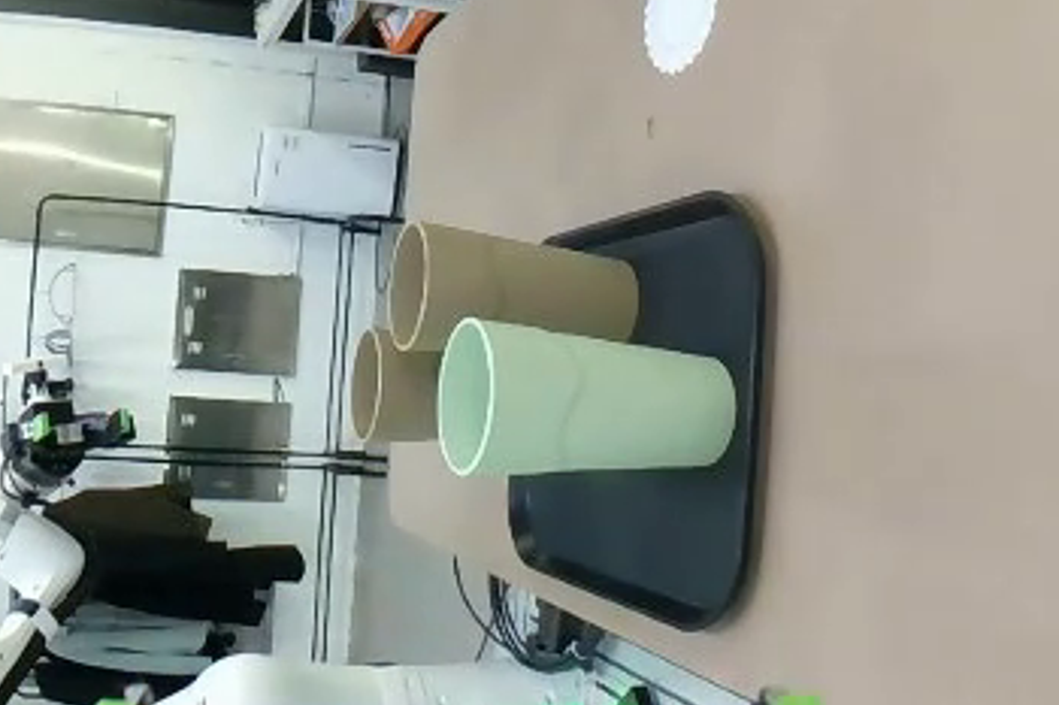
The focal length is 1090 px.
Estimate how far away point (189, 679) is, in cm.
428.4
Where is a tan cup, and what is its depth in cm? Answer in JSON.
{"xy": [446, 273], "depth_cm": 68.0}
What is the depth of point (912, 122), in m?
0.477
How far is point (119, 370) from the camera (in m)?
4.447
